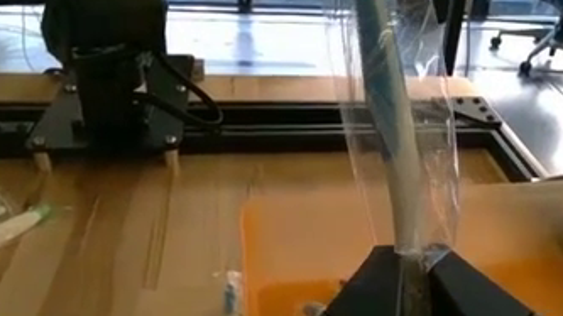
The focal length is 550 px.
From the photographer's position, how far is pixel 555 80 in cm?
288.4

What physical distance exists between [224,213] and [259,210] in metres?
0.099

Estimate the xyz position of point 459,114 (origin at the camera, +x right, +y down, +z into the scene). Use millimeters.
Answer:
(191, -47, 565)

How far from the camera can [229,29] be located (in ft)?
10.690

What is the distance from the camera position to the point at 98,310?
364 millimetres

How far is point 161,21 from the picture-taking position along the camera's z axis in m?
0.493

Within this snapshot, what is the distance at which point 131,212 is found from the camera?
450mm

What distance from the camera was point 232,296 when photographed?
1.181ft

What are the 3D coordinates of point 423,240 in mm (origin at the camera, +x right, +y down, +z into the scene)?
(27, 16, 101)

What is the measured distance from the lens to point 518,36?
325.3 cm

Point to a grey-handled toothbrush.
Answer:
[384,87]

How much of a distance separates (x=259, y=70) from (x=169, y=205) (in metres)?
2.353

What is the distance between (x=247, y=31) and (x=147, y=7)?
283.0cm

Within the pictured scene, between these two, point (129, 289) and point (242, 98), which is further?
point (242, 98)

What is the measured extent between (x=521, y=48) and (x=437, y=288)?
11.471 feet

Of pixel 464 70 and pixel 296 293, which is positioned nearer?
pixel 296 293

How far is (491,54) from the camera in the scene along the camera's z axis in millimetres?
3145

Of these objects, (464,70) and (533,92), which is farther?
(464,70)
